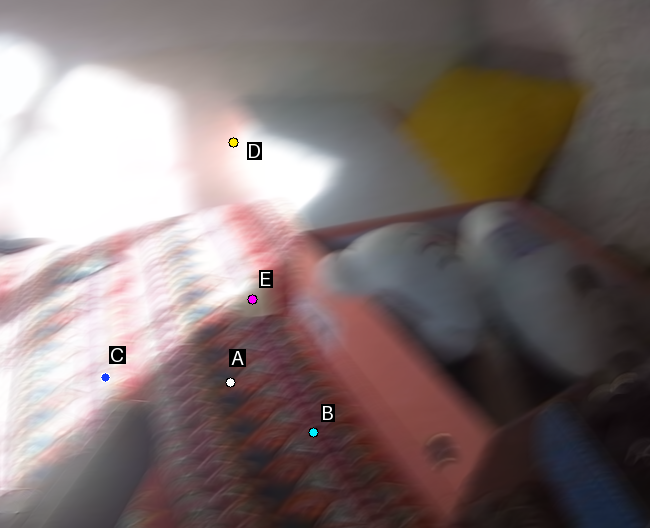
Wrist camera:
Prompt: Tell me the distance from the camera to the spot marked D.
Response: Seen from the camera, the spot marked D lies at a depth of 0.859 metres.

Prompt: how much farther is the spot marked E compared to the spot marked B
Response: Along the optical axis, the spot marked E is offset behind the spot marked B by 0.176 metres.

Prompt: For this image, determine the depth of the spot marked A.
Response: Looking through the camera, the spot marked A is about 0.453 metres away.

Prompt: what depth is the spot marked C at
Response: The camera is separated from the spot marked C by 0.442 metres.

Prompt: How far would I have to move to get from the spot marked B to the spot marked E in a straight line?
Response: The straight-line distance between the spot marked B and the spot marked E is 0.222 metres.

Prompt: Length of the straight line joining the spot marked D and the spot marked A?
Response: Straight-line distance, the spot marked D to the spot marked A: 0.546 metres.

